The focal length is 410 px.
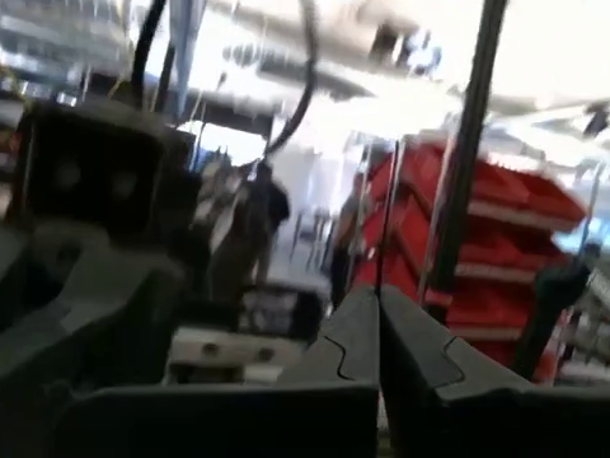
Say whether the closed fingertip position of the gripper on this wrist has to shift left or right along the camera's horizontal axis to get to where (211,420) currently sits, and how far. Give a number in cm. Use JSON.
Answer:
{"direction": "left", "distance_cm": 2.8}

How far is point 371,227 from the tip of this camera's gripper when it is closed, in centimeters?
275.0

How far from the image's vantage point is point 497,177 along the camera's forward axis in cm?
228.9

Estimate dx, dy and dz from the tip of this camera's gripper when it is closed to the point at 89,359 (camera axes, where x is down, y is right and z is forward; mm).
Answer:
(16, -80, 12)

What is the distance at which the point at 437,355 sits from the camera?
0.215ft

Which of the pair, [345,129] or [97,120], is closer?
[97,120]

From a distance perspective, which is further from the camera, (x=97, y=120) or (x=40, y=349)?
(x=97, y=120)

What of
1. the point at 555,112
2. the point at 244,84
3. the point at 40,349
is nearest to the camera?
the point at 40,349

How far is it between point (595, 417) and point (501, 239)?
2476mm

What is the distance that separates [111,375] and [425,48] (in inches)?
161.65

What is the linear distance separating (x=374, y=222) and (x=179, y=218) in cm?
265.7

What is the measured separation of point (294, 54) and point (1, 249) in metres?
4.73

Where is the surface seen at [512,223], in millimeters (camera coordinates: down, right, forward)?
(-33, 1170, 2221)

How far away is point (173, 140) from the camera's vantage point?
0.563 ft

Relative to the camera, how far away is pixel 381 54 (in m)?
3.92

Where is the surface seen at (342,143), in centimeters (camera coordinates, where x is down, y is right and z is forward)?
(-95.2, 42.5, 457.2)

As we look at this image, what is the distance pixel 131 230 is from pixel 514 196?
2.32 meters

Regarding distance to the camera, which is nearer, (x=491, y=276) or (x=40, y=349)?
(x=40, y=349)

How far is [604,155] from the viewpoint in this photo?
3931 millimetres

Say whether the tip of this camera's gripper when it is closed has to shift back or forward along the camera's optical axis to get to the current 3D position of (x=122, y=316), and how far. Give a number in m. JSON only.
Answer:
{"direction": "forward", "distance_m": 0.020}

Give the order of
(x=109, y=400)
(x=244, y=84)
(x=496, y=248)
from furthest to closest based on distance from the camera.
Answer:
(x=244, y=84) → (x=496, y=248) → (x=109, y=400)

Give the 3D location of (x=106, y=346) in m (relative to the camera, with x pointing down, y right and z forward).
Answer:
(0.034, -0.057, 0.124)

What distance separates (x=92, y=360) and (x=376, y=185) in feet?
9.26

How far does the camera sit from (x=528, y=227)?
7.289 feet

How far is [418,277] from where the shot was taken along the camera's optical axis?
2.10 m

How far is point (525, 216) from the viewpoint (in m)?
2.15

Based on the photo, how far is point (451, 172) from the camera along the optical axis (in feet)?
2.36
